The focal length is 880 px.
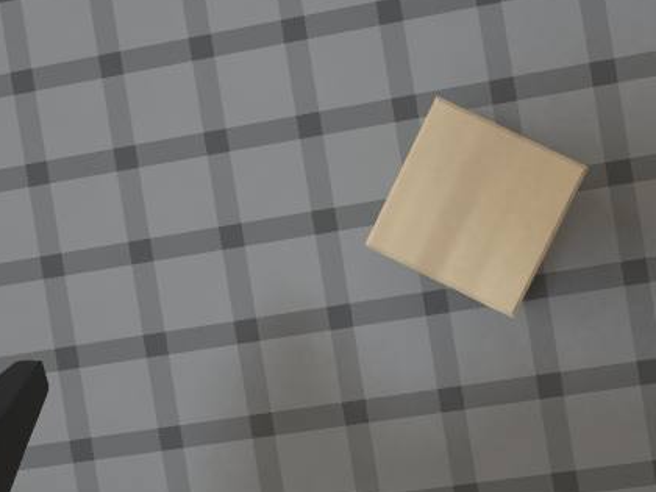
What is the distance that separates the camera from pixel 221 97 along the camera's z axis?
0.17m

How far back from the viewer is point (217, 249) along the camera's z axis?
16.8cm

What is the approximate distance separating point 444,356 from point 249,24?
0.237ft

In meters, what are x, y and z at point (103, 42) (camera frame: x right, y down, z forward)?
(-0.043, -0.039, 0.172)

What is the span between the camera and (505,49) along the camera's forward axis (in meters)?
0.16

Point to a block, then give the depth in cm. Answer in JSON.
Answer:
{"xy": [475, 206], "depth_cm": 13.4}

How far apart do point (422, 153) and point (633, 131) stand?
4.5 cm

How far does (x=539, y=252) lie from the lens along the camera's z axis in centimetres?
13.2

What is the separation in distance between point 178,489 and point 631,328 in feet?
0.30

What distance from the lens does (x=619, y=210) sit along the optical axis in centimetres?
15.5

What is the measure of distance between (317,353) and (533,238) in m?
0.05

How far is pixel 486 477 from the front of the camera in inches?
6.28

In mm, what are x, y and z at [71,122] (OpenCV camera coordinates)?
(-50, -24, 173)

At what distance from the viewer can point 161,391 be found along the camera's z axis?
170mm

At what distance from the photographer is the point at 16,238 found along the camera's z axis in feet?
0.57
